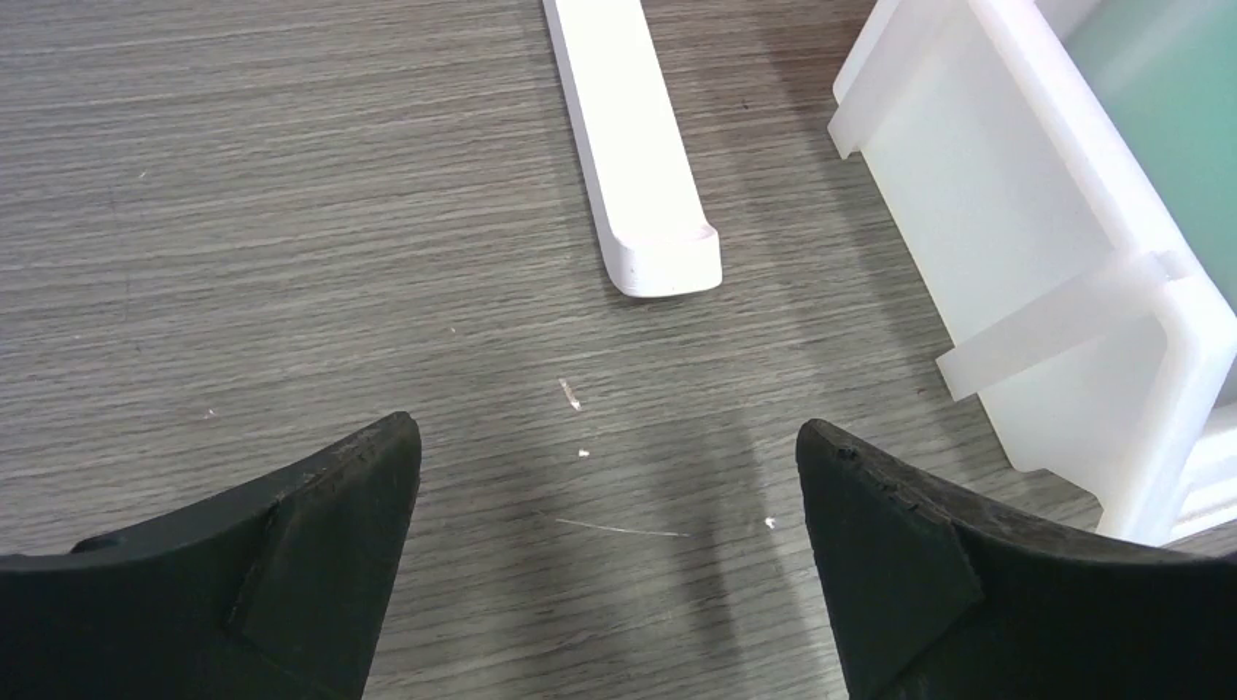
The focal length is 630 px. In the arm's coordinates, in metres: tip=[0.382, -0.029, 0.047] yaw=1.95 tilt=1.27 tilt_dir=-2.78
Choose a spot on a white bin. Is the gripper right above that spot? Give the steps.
White bin: pixel (1084, 309)
Where the gripper would land: (602, 461)
Offset right in the picture ≈ 0.104 m
Offset up in the picture ≈ 0.021 m
Picture right, in the arm's axes = (cos(yaw), sin(yaw)) = (cos(1.95), sin(1.95)) = (-0.370, 0.929)
Picture up, in the arm's axes = (-sin(yaw), cos(yaw)) = (-0.929, -0.370)
Move = offset right × picture right + offset up × picture up = 0.104 × (-0.370, 0.929) + 0.021 × (-0.929, -0.370) = (-0.058, 0.089) m
Target = tip + move = (0.382, -0.029) + (-0.058, 0.089) = (0.324, 0.060) m
Length of the move = √((-0.058)² + 0.089²) = 0.106 m
Lined up (within 0.02 m)? 0.106 ≥ 0.02, so no
